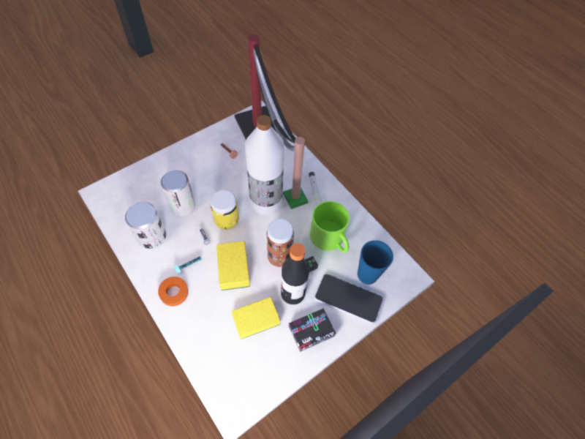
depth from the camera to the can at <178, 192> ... 1041 mm
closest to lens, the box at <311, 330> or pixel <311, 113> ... the box at <311, 330>
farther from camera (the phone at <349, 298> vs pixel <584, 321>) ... pixel <584, 321>
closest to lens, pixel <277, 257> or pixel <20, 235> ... pixel <277, 257>
